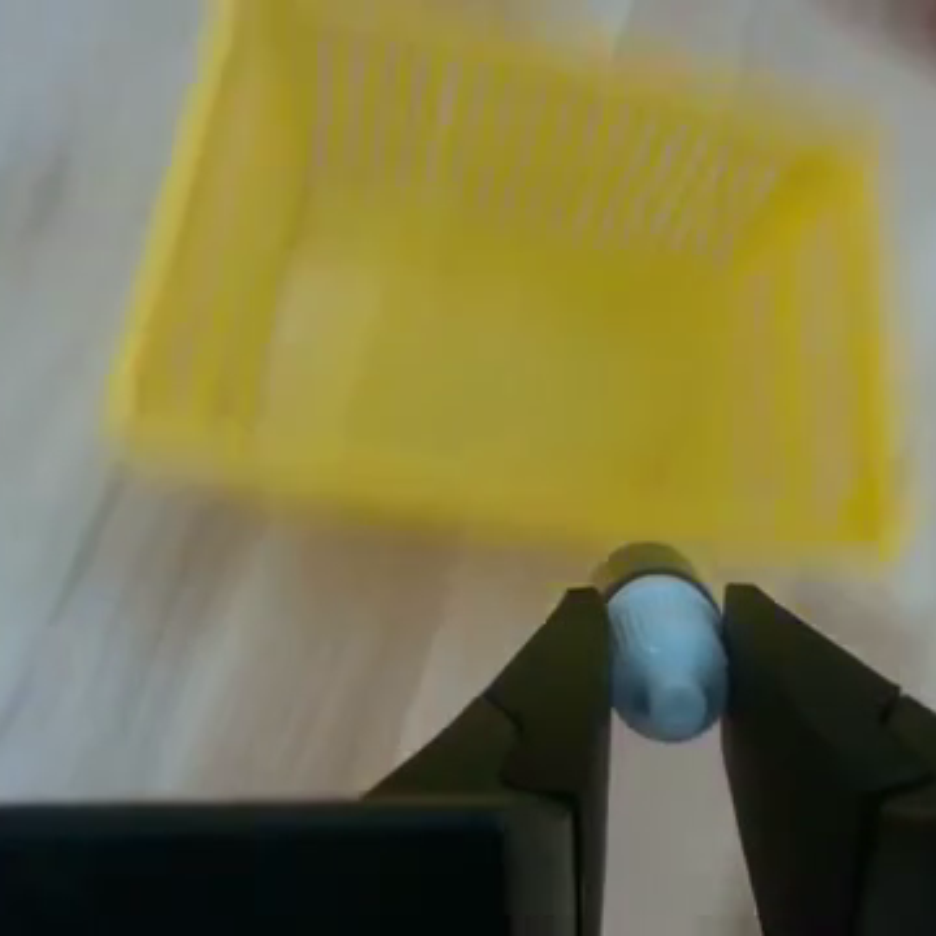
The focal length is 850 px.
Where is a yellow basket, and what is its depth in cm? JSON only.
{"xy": [510, 313], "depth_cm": 23.5}
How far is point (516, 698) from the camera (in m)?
0.074
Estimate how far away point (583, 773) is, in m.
0.062
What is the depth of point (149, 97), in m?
0.224
